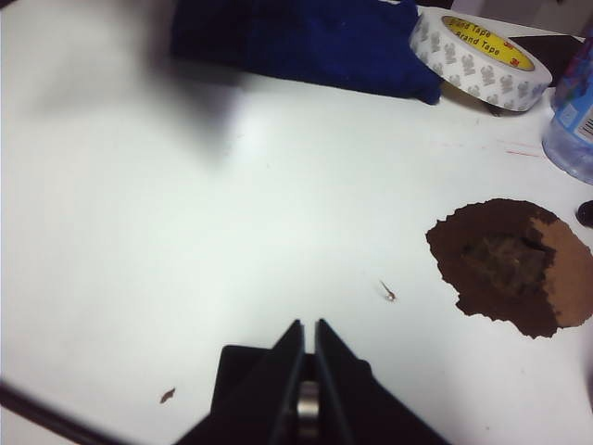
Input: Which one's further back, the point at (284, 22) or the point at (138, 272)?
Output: The point at (284, 22).
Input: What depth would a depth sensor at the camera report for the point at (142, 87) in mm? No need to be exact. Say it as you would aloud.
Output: Two hundred fifty-two millimetres.
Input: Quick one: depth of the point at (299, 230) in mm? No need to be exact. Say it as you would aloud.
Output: Two hundred three millimetres.
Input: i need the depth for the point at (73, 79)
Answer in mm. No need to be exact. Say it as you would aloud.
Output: Two hundred forty-four millimetres.
